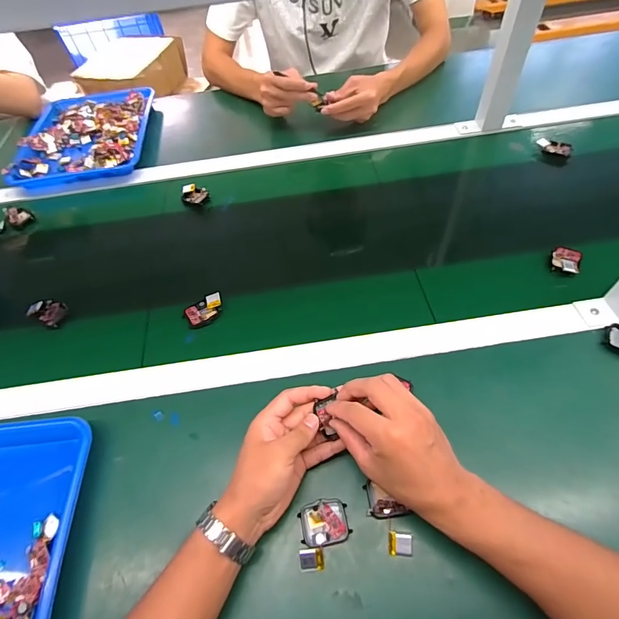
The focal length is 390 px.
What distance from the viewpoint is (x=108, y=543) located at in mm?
378

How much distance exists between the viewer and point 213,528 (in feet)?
1.07

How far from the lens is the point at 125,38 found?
2132mm

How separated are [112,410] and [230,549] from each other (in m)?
0.22

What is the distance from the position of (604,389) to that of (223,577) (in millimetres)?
432

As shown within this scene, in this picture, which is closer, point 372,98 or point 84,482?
point 84,482

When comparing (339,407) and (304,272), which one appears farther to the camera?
(304,272)

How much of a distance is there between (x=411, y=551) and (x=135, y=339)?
0.41 m

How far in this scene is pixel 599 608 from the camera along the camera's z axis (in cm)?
27.6

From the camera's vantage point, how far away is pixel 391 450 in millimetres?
311

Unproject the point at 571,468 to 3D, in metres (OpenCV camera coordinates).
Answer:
(0.267, 0.162, 0.393)

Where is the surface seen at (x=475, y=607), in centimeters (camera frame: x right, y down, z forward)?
(14.3, 25.6, 33.2)

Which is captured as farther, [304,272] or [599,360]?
[304,272]

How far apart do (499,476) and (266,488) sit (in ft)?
0.78

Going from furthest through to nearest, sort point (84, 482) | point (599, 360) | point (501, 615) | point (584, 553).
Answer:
1. point (599, 360)
2. point (84, 482)
3. point (501, 615)
4. point (584, 553)

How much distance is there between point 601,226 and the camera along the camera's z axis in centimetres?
65.7

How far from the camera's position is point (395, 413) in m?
0.33

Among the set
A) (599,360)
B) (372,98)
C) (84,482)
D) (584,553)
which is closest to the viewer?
(584,553)

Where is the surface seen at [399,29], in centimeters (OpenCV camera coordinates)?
(30.3, -94.0, 129.8)

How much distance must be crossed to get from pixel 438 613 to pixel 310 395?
21.6 cm

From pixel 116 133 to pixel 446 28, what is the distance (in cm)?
70.6

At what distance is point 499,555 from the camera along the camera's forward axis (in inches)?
12.06

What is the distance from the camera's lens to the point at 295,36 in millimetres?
873
